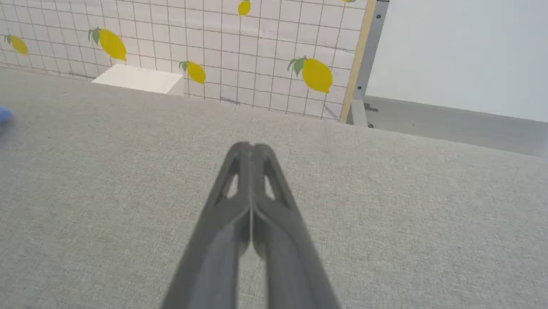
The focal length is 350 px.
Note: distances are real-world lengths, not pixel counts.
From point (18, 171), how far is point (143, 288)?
177 millimetres

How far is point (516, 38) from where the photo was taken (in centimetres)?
98.1

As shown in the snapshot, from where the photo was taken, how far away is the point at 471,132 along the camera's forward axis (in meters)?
1.17

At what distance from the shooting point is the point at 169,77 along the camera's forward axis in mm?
982

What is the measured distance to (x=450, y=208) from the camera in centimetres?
34.8

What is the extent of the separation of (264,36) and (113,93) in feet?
1.73

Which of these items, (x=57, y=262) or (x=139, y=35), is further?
(x=139, y=35)

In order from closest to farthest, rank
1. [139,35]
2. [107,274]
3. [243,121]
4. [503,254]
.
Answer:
[107,274], [503,254], [243,121], [139,35]

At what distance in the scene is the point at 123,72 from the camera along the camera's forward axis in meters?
0.98

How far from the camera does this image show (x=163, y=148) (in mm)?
357

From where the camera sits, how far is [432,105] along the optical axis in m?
1.14

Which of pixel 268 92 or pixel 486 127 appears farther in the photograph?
pixel 486 127

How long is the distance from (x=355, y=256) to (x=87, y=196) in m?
0.23

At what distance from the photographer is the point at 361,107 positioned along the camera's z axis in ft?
3.55

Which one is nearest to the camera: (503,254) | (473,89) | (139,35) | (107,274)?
(107,274)

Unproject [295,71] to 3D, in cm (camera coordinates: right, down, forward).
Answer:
(5.7, -22.1, 93.4)

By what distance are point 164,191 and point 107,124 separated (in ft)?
0.45

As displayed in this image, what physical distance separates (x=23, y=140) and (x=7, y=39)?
0.97 metres

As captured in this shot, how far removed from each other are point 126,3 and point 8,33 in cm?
46.1

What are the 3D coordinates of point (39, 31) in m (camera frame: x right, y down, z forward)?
(-0.719, -0.374, 0.984)

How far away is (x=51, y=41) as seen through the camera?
3.280ft

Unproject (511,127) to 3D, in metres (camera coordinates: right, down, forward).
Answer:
(0.726, -0.084, 1.143)

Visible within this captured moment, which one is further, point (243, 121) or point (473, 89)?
point (473, 89)
